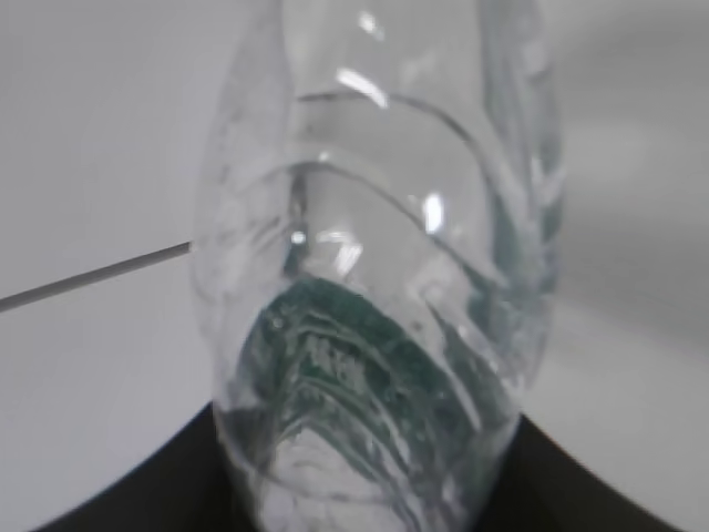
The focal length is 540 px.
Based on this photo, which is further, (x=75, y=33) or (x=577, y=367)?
(x=75, y=33)

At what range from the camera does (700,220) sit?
208 millimetres

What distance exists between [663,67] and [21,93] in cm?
33.5

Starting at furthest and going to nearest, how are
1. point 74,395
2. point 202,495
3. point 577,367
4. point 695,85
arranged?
point 74,395, point 577,367, point 695,85, point 202,495

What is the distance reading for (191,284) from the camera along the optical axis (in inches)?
15.61

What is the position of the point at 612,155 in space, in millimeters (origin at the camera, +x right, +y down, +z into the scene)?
(107, -38, 229)

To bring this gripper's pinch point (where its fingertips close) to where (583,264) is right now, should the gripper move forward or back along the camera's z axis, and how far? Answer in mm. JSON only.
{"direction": "forward", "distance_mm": 135}

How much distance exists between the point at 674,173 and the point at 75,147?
1.079 feet

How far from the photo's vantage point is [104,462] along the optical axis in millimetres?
385

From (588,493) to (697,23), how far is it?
181 mm

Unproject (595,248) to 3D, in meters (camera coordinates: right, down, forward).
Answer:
(0.109, 0.000, 0.248)

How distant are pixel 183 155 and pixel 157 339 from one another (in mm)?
133

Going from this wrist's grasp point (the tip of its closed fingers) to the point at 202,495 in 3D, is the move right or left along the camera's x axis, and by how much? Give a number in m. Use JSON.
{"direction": "left", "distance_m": 0.022}

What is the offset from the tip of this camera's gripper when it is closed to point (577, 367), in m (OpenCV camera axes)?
(0.110, 0.029, 0.157)

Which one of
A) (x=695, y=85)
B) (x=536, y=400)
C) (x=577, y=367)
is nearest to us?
(x=695, y=85)

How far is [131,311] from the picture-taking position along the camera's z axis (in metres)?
0.380

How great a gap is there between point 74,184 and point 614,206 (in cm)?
31.0

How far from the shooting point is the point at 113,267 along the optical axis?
36.7 centimetres

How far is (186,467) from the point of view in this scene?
3.10 inches

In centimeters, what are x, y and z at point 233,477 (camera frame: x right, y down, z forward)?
(-1.9, 3.6, 8.7)

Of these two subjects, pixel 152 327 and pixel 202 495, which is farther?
pixel 152 327

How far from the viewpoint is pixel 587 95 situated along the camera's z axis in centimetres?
22.9

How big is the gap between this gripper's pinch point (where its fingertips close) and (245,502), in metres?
0.034

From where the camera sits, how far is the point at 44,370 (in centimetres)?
35.2

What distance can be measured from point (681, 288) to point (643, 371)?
0.047 meters

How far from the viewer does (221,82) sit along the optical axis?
39.8cm

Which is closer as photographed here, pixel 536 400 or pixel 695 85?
pixel 695 85
